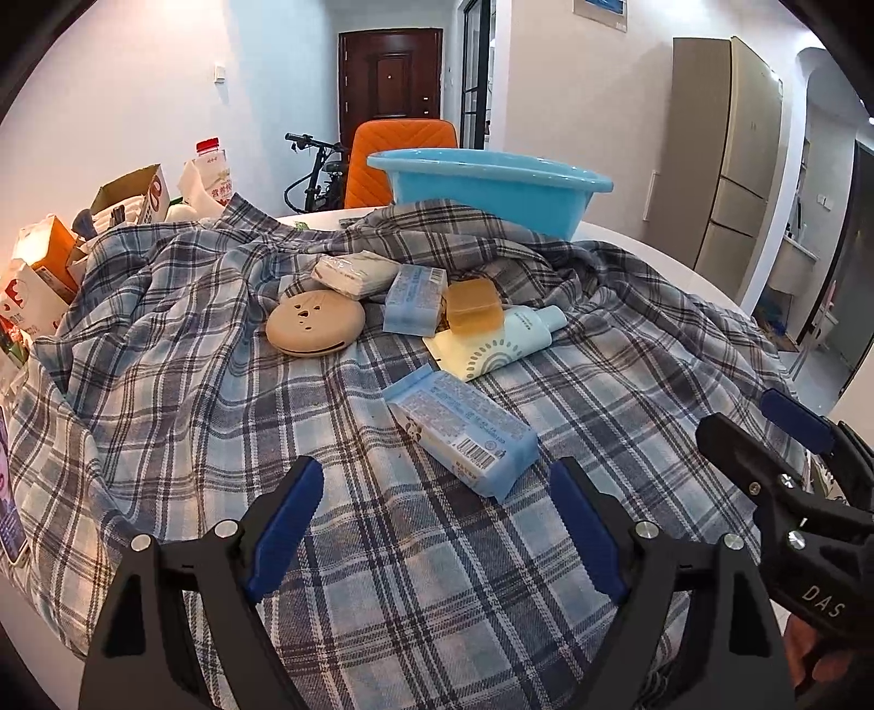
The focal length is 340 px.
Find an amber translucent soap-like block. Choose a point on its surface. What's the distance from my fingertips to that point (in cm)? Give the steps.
Where the fingertips would meet: pixel (436, 456), depth ≈ 13.1 cm
Amber translucent soap-like block: pixel (473, 306), depth ≈ 23.6 cm
Ahead = object depth − fingertip depth = 23.6 − 13.1 = 10.5 cm
Right of the fingertips ≈ 2.6 cm
Down from the fingertips ≈ -7.9 cm
Straight-line distance = √(ahead² + right² + down²) = √(10.5² + 2.6² + (-7.9)²) = 13.4 cm
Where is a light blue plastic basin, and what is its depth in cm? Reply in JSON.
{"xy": [492, 186], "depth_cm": 26.7}
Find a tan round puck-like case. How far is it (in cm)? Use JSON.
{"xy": [314, 323], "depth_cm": 24.6}
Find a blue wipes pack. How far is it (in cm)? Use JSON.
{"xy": [465, 432], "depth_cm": 17.2}
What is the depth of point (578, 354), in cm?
25.7
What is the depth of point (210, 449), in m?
0.164
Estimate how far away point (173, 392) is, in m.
0.194
